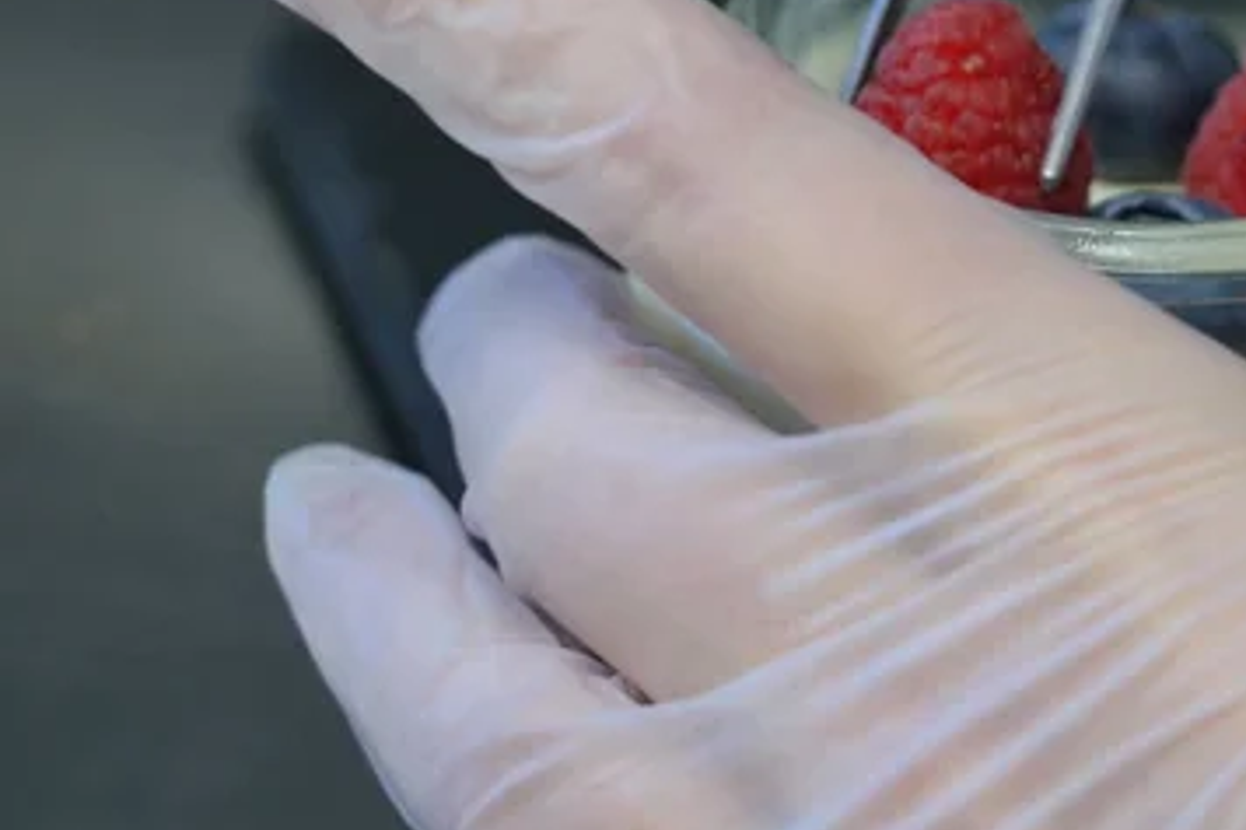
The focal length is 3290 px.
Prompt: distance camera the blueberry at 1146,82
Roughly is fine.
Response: 28 cm.

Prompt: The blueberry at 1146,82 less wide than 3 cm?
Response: Yes.

